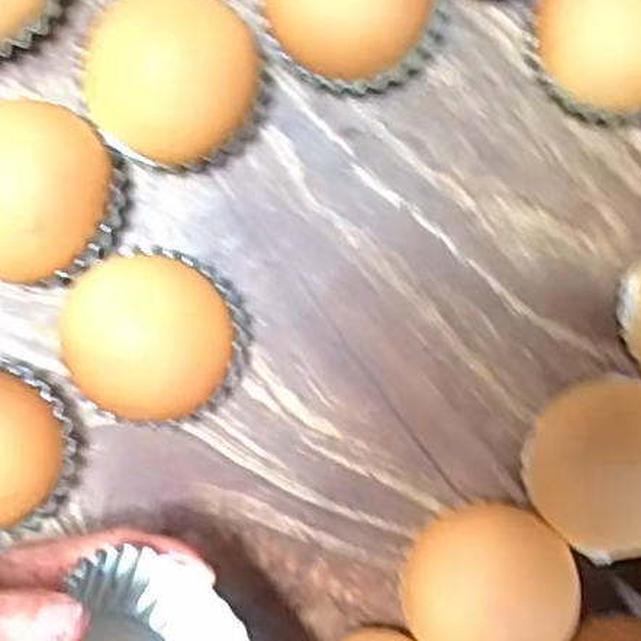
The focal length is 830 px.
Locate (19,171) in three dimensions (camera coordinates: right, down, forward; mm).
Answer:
(-154, -76, 417)

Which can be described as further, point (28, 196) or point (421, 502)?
point (421, 502)

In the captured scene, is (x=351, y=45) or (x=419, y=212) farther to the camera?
(x=419, y=212)

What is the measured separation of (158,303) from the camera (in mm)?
427

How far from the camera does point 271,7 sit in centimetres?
43.9

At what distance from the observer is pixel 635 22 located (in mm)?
436

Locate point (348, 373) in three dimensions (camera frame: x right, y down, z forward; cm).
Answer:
(1.6, 3.1, 49.0)

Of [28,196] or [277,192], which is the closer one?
[28,196]

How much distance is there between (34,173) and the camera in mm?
418

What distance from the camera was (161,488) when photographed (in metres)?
0.49

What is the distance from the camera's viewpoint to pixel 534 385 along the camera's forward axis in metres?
0.49

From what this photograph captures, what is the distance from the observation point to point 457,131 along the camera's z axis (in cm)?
48.9

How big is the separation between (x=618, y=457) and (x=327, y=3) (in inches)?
11.38

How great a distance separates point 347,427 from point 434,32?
22.9cm

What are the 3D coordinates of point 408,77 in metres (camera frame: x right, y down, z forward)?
(0.048, -0.135, 0.462)

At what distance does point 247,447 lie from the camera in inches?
19.19

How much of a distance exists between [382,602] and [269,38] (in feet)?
1.08

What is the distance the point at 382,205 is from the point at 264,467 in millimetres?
169

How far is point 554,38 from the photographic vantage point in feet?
1.50

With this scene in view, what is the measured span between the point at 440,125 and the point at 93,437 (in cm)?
27.2
